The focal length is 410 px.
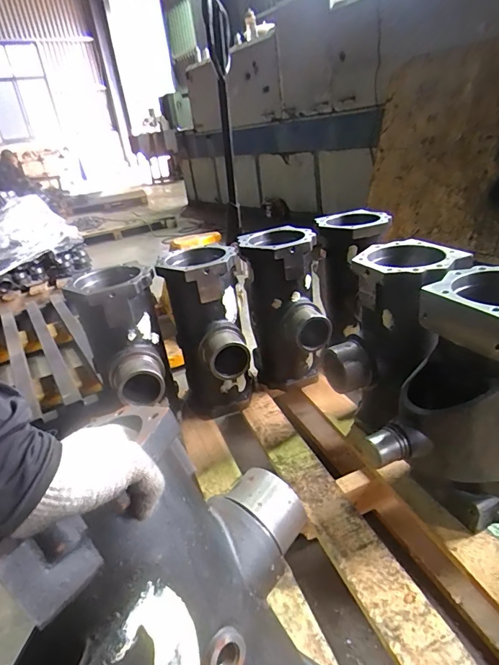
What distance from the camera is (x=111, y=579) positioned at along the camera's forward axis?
12.70 inches

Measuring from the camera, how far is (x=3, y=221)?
2.323 meters

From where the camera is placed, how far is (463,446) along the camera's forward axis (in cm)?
62.2

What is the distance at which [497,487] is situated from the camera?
683mm

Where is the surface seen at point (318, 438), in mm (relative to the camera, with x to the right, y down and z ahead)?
(188, 290, 1109)

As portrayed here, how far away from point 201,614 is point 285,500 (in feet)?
0.536

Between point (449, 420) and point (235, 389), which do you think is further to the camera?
point (235, 389)

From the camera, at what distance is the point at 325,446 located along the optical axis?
3.573 feet

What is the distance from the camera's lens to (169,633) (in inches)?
13.44

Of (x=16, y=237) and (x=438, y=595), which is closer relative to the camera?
(x=438, y=595)

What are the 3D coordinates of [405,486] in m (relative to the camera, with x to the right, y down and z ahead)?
(0.312, 0.307, 0.813)

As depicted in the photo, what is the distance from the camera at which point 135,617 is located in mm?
327

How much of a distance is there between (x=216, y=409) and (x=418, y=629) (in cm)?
62.0

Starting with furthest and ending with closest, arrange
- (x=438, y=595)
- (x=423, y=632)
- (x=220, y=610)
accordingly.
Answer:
(x=438, y=595)
(x=423, y=632)
(x=220, y=610)

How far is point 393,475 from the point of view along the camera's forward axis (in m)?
0.838

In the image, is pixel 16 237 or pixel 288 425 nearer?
pixel 288 425

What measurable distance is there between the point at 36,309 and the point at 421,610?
2.027 m

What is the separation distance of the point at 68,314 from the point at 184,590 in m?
1.790

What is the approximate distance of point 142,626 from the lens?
12.94 inches

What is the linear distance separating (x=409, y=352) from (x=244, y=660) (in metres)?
0.570

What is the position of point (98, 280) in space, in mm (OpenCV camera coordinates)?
(-350, -119, 943)

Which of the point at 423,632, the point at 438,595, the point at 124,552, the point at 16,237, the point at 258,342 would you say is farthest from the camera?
the point at 16,237
